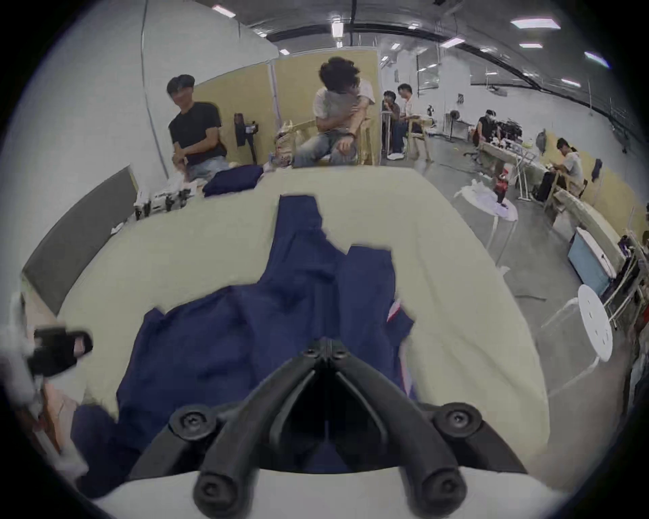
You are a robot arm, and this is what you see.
the spot at pixel (349, 141) minus the spot at pixel (191, 243) depth (centimetres):
39.4
lens-to-spot at pixel (427, 344) distance (centimetres):
25.2
the spot at pixel (429, 222) or the spot at pixel (182, 152) farther away:
spot at pixel (182, 152)
depth at the spot at pixel (448, 220) (centimetres):
49.0
the spot at pixel (248, 138) distance from viewpoint (centimetres):
151.8
